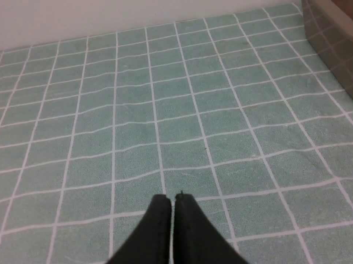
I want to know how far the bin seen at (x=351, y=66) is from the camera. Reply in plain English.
In this image, the depth of the bin seen at (x=351, y=66) is roughly 332 millimeters.
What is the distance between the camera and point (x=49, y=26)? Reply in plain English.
In camera coordinates, point (x=49, y=26) has a depth of 548 millimeters.
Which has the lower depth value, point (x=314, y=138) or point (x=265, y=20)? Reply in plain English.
Weighing point (x=314, y=138) against point (x=265, y=20) for camera distance, the nearer is point (x=314, y=138).
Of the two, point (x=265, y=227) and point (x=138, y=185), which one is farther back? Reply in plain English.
Comparing how far point (x=265, y=227) and point (x=138, y=185) are from the camera, the farther is point (x=138, y=185).
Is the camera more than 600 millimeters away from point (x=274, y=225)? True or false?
False
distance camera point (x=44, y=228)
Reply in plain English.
The range from the camera to point (x=44, y=228) is 284 millimeters.
